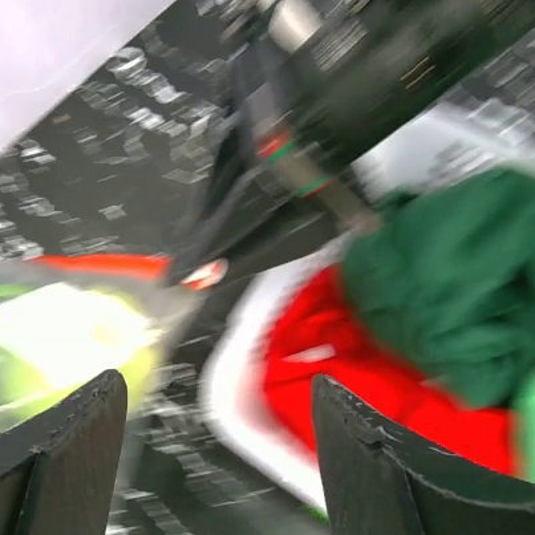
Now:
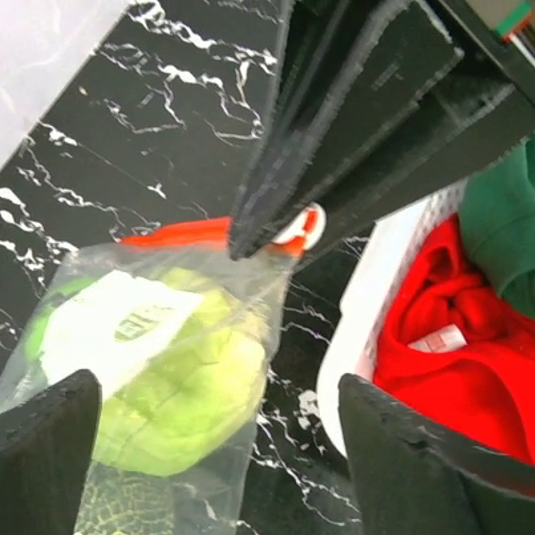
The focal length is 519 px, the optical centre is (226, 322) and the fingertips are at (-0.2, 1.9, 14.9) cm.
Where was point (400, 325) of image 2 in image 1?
[280, 342]
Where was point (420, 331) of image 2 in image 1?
[296, 347]
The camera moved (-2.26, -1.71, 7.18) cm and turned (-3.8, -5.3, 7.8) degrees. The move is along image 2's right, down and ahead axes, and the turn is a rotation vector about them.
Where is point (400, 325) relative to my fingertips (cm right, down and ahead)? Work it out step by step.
In image 1: (280, 342)
Lens distortion: small
Corrected for the turn = (280, 342) rotated by (3.8, 5.3, -7.8) degrees = (329, 297)
Parallax in x = 329 - 400 = -71 px
Pixels from centre = 329 - 226 = 103 px
Depth = (focal length * move right - pixels from centre * move ahead) / parallax = (519 * (-2.26) - 103 * 7.18) / (-71) = (-1172.94 - 739.54) / (-71) = -1912.48 / (-71) = 26.9 cm
Right of the camera = (x - centre x) * depth / focal length = (400 - 226) * 26.9 / 519 = 9.0 cm
Down from the camera = (y - centre y) * depth / focal length = (325 - 322) * 26.9 / 519 = 0.2 cm
From the fingertips = (right, down, depth) - fingertips = (9.0, 0.2, 26.9) - (-0.2, 1.9, 14.9) = (9.2, -1.7, 12.0) cm
Between the fingers? no
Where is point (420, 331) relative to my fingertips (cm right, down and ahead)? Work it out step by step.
In image 1: (296, 347)
Lens distortion: small
Corrected for the turn = (296, 347) rotated by (3.8, 5.3, -7.8) degrees = (346, 300)
Parallax in x = 346 - 420 = -74 px
Pixels from centre = 346 - 226 = 120 px
Depth = (focal length * move right - pixels from centre * move ahead) / parallax = (519 * (-2.26) - 120 * 7.18) / (-74) = (-1172.94 - 861.6) / (-74) = -2034.54 / (-74) = 27.5 cm
Right of the camera = (x - centre x) * depth / focal length = (420 - 226) * 27.5 / 519 = 10.3 cm
Down from the camera = (y - centre y) * depth / focal length = (331 - 322) * 27.5 / 519 = 0.5 cm
From the fingertips = (right, down, depth) - fingertips = (10.3, 0.5, 27.5) - (-0.2, 1.9, 14.9) = (10.5, -1.4, 12.6) cm
Between the fingers? no
